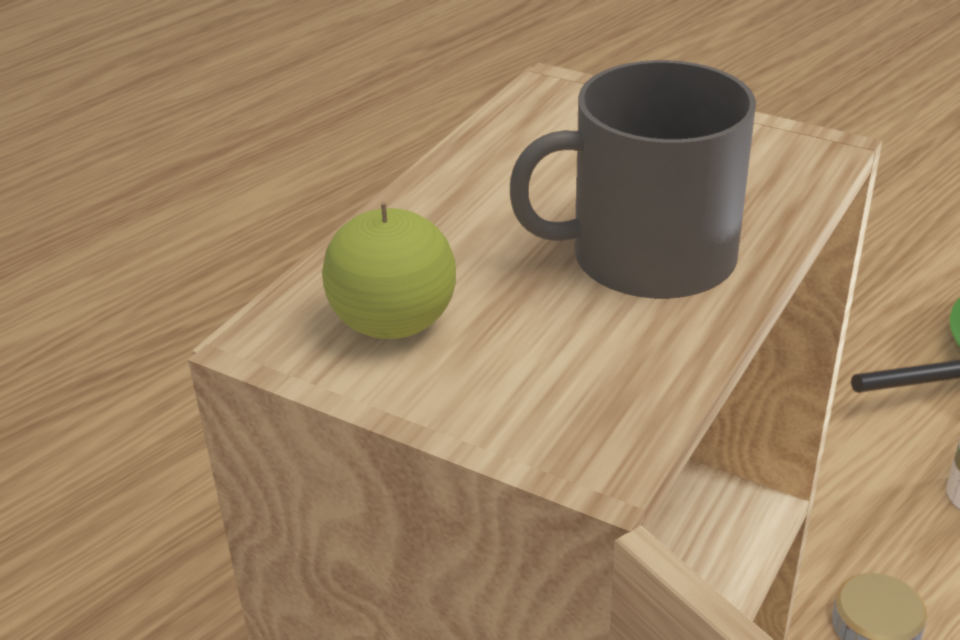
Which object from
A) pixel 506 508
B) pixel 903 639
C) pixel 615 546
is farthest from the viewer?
pixel 903 639

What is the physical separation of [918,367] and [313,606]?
974 mm

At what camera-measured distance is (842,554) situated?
4.263 ft

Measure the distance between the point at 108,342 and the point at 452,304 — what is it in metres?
1.083

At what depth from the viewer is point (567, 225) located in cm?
64.9

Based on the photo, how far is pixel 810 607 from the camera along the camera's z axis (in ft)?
4.087

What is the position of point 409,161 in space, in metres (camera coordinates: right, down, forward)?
(-0.111, -0.249, 1.966)

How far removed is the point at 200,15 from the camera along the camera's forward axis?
2.436 metres

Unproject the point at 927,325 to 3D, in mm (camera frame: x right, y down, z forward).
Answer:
(572, 7, 1601)

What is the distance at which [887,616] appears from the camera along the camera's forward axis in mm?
1191

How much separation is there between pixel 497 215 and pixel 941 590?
787 mm

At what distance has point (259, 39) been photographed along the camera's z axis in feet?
7.680

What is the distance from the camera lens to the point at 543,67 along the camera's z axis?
852mm

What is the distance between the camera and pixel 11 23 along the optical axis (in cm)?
243.0

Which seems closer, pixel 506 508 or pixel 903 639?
pixel 506 508

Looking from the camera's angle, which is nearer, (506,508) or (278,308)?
(506,508)

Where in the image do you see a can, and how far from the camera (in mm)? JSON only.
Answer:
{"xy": [878, 609], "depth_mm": 1197}

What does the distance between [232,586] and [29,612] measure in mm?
204
